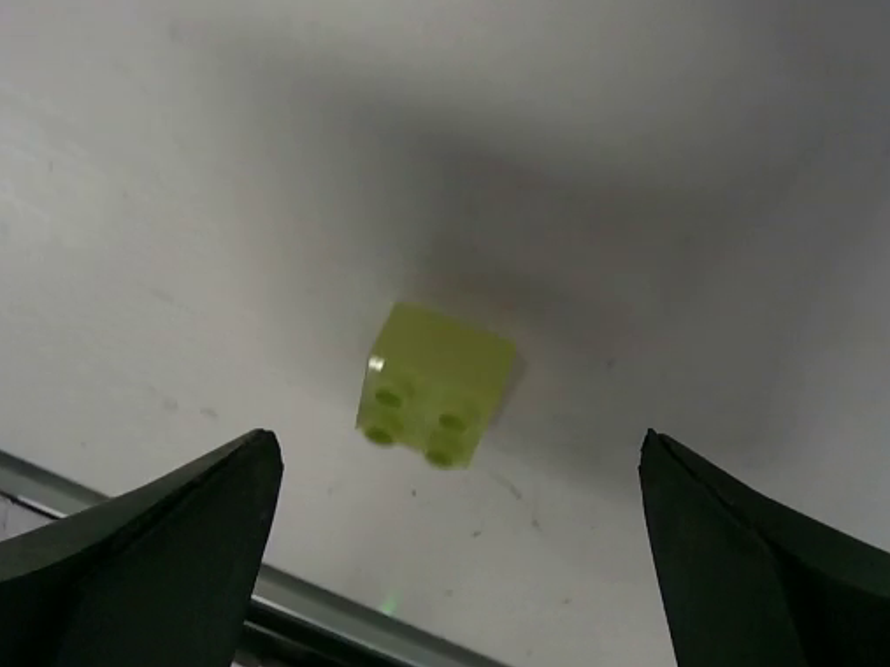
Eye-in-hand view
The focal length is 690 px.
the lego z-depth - 160 millimetres
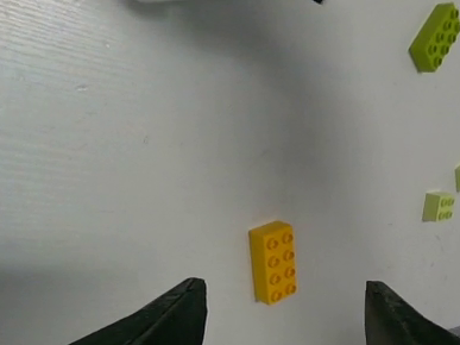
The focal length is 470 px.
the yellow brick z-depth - 379 millimetres
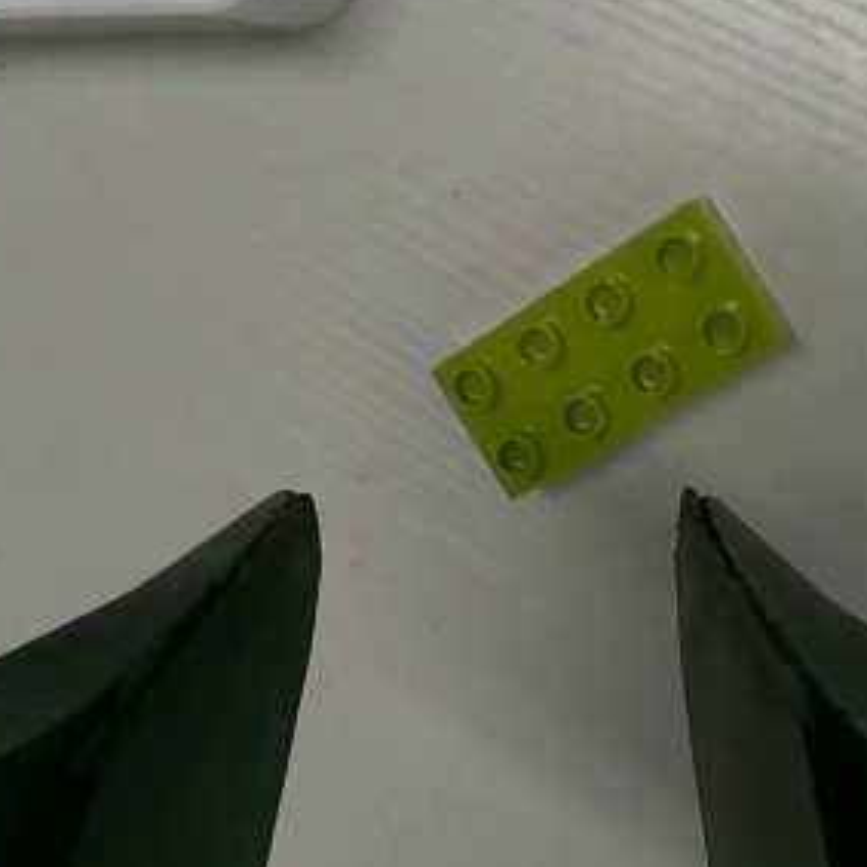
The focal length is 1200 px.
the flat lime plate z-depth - 229 millimetres
